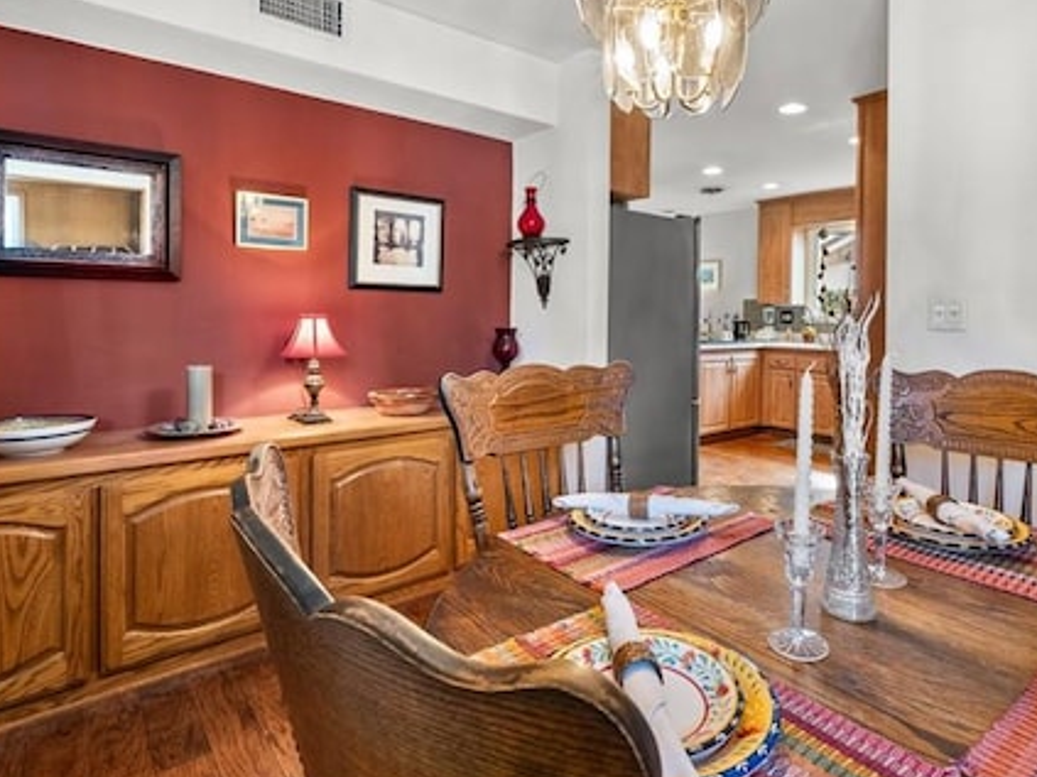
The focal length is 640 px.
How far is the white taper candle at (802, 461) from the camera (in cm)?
86.6
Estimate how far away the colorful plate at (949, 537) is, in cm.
117.7
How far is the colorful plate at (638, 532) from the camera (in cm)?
117.6
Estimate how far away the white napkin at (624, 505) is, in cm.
126.3
